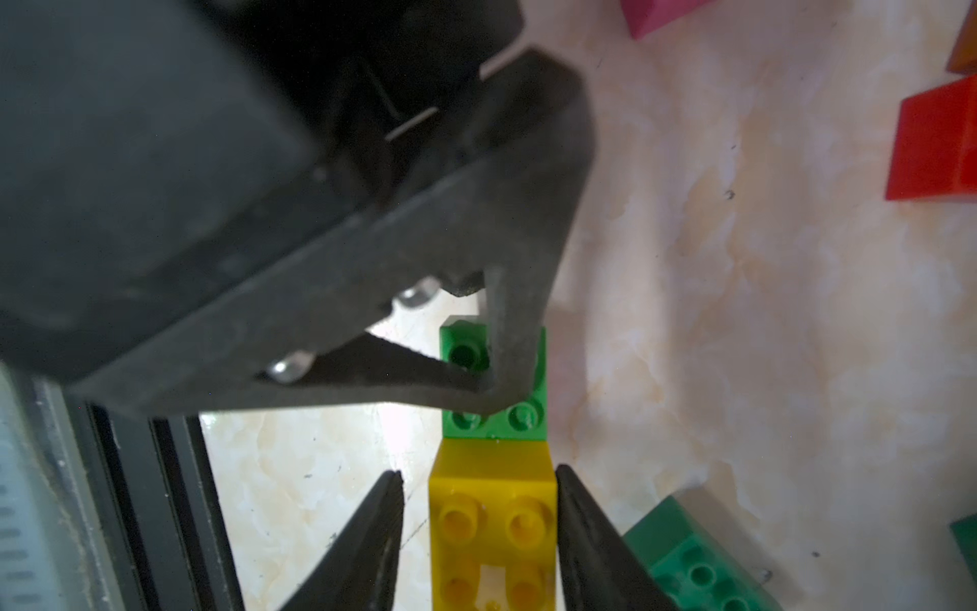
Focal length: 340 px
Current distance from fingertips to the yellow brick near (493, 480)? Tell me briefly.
The gap is 1.6 centimeters.
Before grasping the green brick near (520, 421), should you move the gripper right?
Yes
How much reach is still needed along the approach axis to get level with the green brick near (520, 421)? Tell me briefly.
About 1.1 centimeters, forward only.
